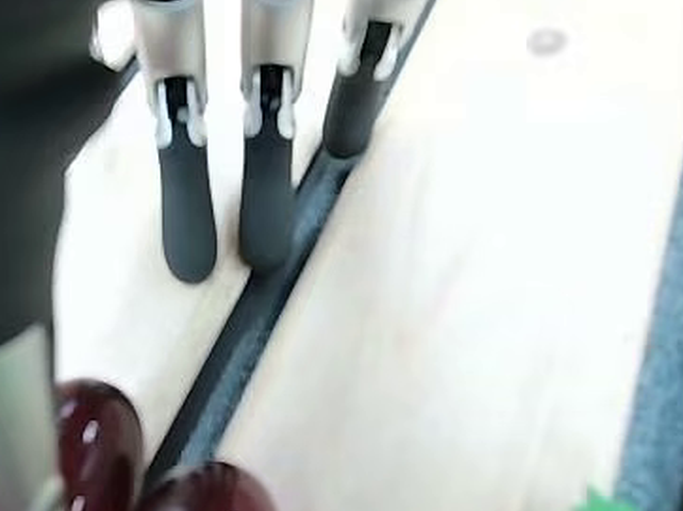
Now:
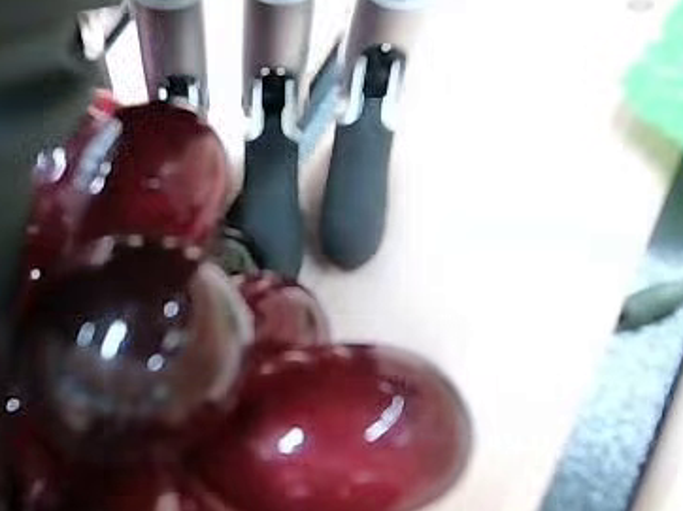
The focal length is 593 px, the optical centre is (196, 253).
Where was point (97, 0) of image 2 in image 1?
on the gripper
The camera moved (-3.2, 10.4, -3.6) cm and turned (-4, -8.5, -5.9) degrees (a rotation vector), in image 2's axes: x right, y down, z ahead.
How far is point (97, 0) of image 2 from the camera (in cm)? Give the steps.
In image 1: it moves with the camera, so can't triangulate
Depth by eye ≈ 5.6 cm
